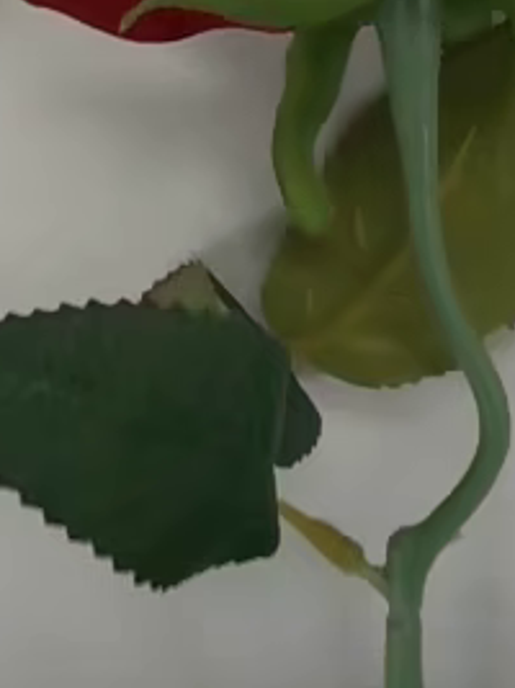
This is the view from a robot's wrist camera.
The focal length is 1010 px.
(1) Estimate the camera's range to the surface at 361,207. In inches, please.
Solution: 6.5in
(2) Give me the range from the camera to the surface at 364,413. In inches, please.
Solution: 7.4in
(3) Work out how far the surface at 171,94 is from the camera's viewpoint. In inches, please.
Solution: 6.7in
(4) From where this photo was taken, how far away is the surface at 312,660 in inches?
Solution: 8.0in
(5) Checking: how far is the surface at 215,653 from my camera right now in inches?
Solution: 8.0in
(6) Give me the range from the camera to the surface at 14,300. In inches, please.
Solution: 7.2in
